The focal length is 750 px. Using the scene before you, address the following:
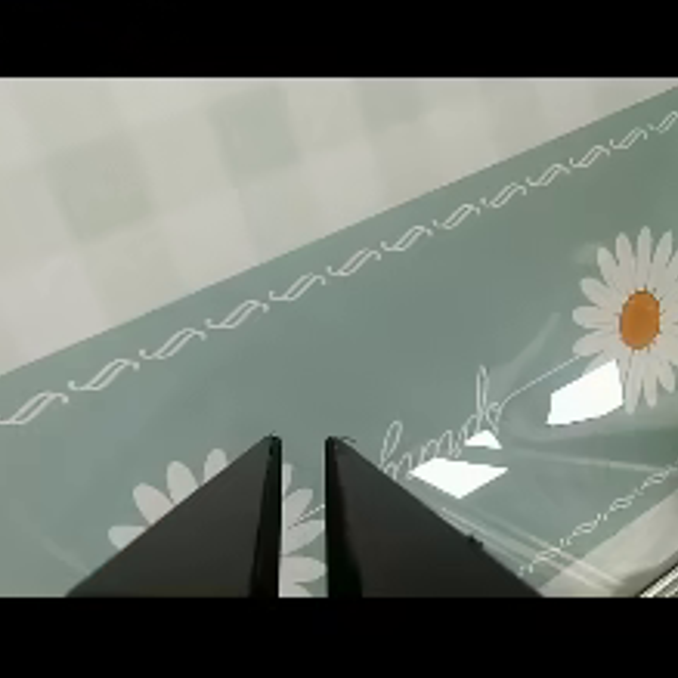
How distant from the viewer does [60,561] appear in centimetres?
32.9

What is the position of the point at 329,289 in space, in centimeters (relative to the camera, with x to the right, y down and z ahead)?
(-0.5, -2.5, 37.7)

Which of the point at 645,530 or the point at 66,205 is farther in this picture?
the point at 645,530

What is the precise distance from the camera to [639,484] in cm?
50.9

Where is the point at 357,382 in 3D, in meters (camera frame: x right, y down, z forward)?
(0.010, 0.023, 0.392)

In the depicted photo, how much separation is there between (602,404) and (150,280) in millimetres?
302

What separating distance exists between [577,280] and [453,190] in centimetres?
10.8

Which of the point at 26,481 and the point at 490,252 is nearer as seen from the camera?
the point at 26,481

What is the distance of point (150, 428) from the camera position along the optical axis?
34.1 centimetres

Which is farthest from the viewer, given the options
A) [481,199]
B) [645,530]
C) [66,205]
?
[645,530]

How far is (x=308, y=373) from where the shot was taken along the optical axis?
37.7 cm

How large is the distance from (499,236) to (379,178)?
8.6cm

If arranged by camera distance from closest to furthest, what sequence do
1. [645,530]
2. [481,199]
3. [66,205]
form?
[66,205]
[481,199]
[645,530]

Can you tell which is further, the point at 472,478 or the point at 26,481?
the point at 472,478

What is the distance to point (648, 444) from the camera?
0.509 metres

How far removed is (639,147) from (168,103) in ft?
0.973

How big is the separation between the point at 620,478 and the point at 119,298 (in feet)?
1.151

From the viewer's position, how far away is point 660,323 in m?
0.498

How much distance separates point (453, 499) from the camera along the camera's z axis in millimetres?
434

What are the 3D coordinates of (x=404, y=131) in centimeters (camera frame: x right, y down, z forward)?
(3.3, -10.7, 38.6)

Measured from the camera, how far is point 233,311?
35.4cm

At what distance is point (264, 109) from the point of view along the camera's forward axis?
348mm

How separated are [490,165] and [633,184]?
4.43 inches
